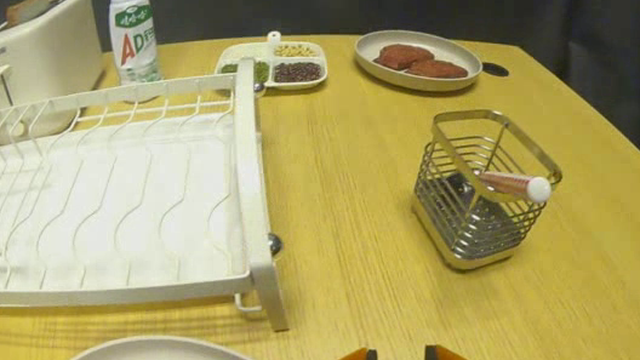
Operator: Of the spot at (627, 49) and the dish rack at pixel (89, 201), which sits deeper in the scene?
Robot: the spot at (627, 49)
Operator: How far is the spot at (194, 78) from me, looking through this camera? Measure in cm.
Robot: 36.2 centimeters
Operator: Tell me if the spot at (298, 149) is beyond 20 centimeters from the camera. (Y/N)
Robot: Y
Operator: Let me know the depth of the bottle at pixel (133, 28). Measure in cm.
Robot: 40.5 centimeters
